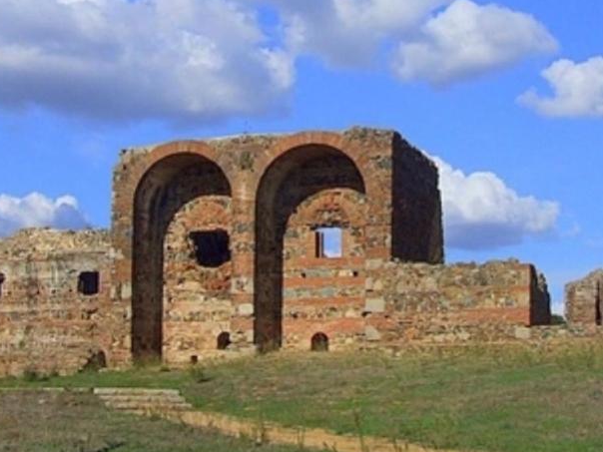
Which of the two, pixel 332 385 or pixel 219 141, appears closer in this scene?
pixel 332 385

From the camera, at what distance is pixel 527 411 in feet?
64.3

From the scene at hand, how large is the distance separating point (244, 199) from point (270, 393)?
8.46m

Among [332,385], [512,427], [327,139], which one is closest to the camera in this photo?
[512,427]

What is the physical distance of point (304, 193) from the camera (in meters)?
32.0

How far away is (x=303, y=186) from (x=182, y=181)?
138 inches

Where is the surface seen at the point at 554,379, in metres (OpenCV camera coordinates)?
(4.47, 2.72, 22.51)

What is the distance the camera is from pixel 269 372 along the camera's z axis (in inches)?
1051

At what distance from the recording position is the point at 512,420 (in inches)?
749

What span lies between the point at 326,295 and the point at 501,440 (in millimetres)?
13830

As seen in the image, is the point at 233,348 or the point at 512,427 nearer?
the point at 512,427

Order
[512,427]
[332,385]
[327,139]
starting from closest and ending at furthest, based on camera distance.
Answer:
[512,427], [332,385], [327,139]

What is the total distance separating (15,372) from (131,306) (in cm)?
335

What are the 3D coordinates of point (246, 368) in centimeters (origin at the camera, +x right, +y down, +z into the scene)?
(-120, 309, 2777)

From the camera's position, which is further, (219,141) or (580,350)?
(219,141)

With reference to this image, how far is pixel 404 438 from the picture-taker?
60.3 ft

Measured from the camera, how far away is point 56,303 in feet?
110

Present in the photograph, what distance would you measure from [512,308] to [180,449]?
12.1 m

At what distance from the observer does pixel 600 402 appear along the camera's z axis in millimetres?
19876

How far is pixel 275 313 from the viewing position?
31773mm

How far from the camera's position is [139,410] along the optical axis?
22715mm

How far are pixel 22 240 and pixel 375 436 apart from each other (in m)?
18.4

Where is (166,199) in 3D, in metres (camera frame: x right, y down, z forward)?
(-3.53, -0.70, 33.54)
